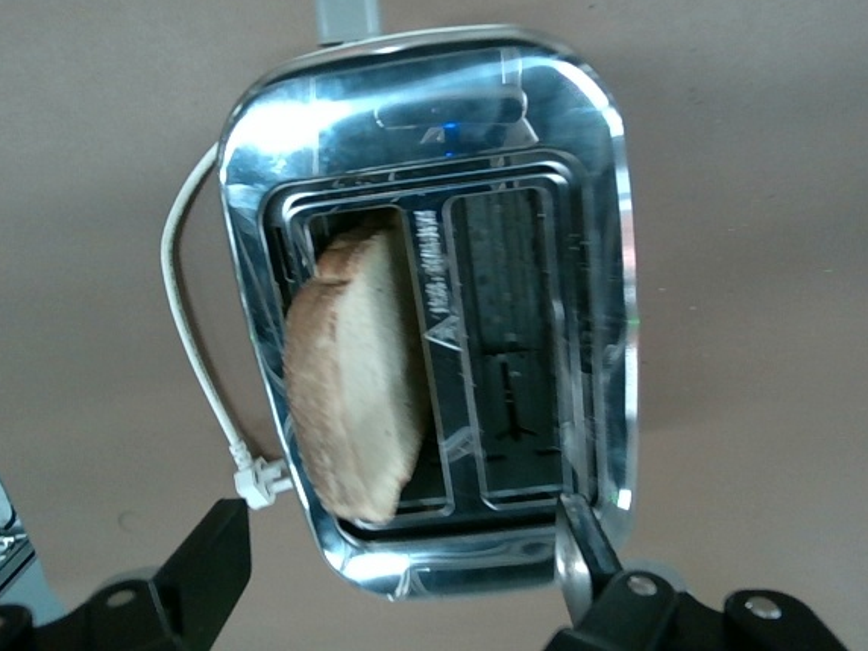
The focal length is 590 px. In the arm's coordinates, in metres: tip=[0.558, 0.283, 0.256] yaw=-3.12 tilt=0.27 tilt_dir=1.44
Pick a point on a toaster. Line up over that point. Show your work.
Toaster: pixel (559, 122)
Going straight down, the gripper lands at: (423, 383)
Offset right in the image ≈ 0.049 m
Offset up in the image ≈ 0.099 m
Image right, in the arm's axes = (cos(yaw), sin(yaw)) = (cos(-3.12), sin(-3.12)) = (-1.000, -0.022)
Image up, in the arm's axes = (-sin(yaw), cos(yaw)) = (0.022, -1.000)
Move = offset right · image right + offset up · image up = 0.049 · (-1.000, -0.022) + 0.099 · (0.022, -1.000) = (-0.047, -0.100) m
Target = tip + move = (0.558, 0.283) + (-0.047, -0.100) = (0.511, 0.183) m
Distance to move = √((-0.047)² + (-0.100)²) = 0.110 m
Lined up already (within 0.02 m)? 0.110 ≥ 0.02, so no
